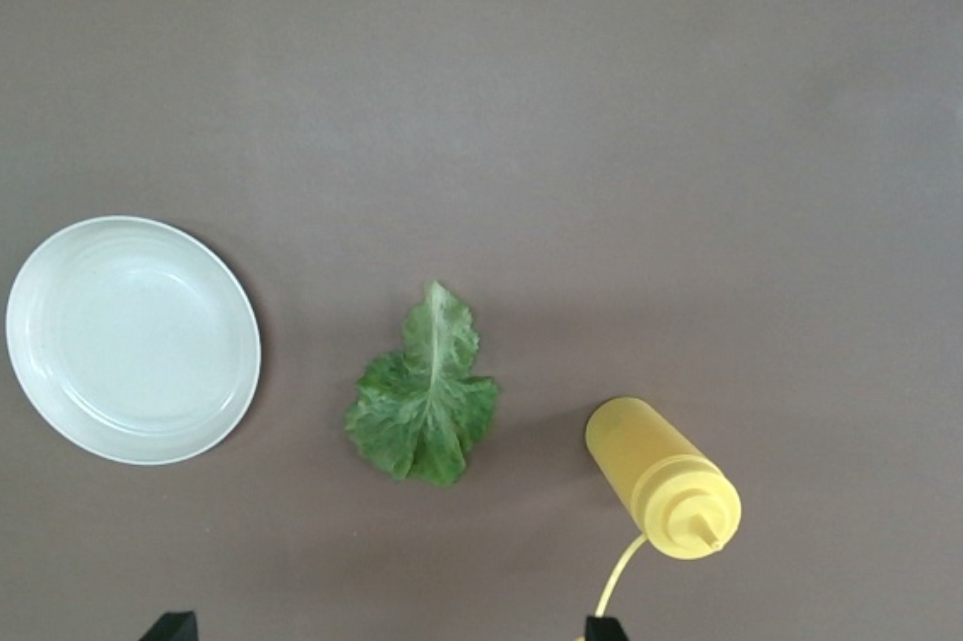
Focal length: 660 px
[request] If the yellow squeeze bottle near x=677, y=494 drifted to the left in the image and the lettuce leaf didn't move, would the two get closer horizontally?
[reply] Yes.
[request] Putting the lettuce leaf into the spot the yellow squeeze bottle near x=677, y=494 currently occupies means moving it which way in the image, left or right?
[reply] Right.
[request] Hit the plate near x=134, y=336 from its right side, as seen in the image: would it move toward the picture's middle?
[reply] No.
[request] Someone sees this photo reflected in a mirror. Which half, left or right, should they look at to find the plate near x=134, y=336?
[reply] Right.
